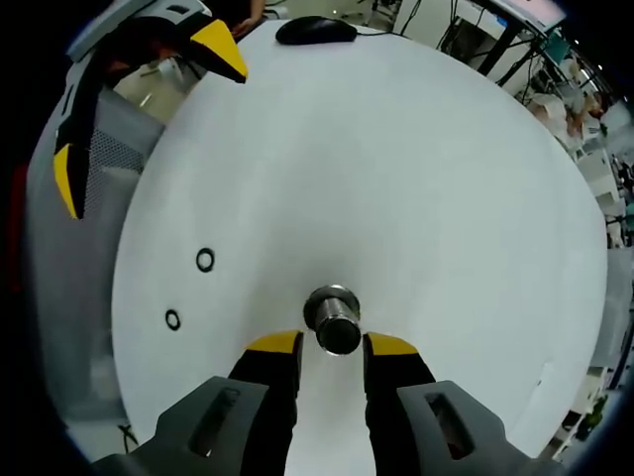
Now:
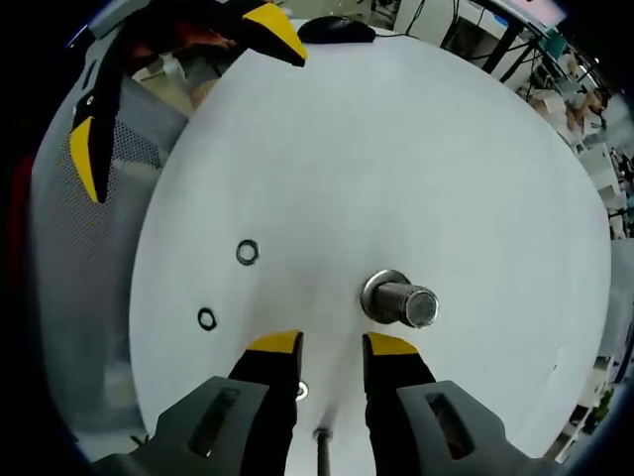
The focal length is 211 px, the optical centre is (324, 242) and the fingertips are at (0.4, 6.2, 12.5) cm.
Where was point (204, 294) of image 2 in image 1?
[172, 296]
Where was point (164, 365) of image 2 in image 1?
[141, 359]
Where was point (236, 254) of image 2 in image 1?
[196, 261]
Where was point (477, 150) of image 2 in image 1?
[468, 154]
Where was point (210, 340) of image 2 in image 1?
[176, 339]
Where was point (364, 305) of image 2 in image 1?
[305, 318]
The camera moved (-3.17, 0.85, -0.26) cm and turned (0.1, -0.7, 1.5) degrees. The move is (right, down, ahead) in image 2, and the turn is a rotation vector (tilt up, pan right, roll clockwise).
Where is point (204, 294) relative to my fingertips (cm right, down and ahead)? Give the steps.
Same point in image 1: (172, 296)
Lens distortion: too large to triangulate
Depth by eye ~ 14.6 cm
Right of the camera ~ -9.6 cm
Down from the camera ~ 4.1 cm
From the fingertips = (right, down, depth) - fingertips = (-9.6, 4.1, 14.6) - (0.4, 6.2, 12.5) = (-10.0, -2.1, 2.1) cm
Would the fingertips close on that exact spot? no
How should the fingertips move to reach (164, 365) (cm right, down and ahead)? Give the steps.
Same point in image 1: (141, 359)
Lens distortion: too large to triangulate
Depth by eye ~ 13.4 cm
Right of the camera ~ -15.6 cm
Down from the camera ~ 12.0 cm
From the fingertips = (right, down, depth) - fingertips = (-15.6, 12.0, 13.4) - (0.4, 6.2, 12.5) = (-16.0, 5.8, 0.9) cm
Would the fingertips close on that exact spot? no
